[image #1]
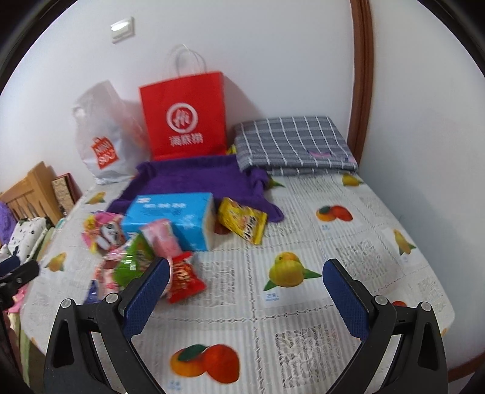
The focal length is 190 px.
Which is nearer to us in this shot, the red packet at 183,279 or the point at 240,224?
the red packet at 183,279
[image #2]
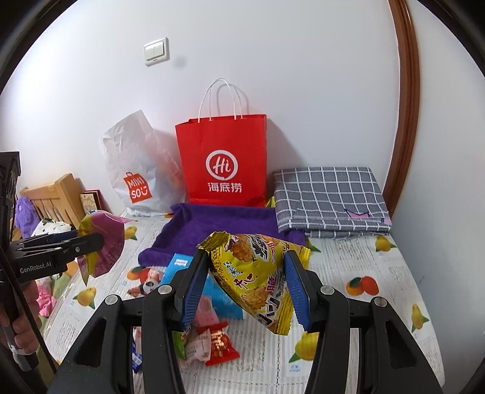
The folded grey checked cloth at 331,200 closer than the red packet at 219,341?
nope
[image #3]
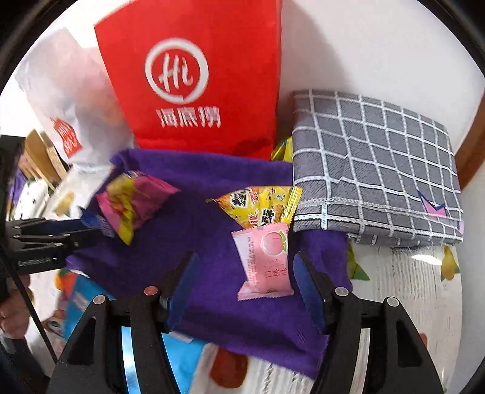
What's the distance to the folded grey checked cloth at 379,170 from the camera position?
193 millimeters
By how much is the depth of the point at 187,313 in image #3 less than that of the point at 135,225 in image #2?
350 millimeters
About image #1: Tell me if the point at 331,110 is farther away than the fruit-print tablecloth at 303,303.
yep
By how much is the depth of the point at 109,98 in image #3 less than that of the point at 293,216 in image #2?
226 millimeters
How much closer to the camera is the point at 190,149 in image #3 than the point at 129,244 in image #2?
186 millimeters
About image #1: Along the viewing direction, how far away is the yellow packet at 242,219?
300 millimeters
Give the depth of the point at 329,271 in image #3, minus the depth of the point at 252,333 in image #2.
-109 millimeters
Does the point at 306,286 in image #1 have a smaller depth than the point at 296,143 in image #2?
yep
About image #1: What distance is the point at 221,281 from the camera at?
248 millimeters
